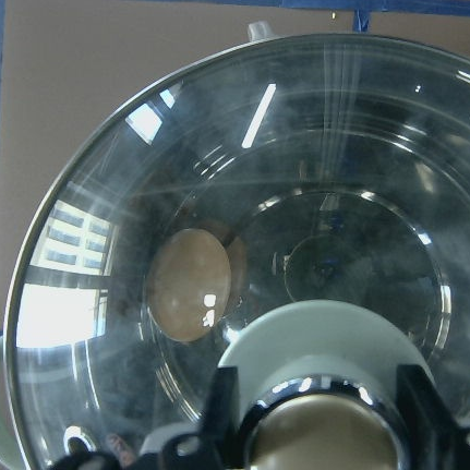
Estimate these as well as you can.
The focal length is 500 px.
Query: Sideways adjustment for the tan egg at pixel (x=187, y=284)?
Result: 2.3 in left
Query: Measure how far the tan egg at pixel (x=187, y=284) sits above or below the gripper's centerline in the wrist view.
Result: 0.5 in up
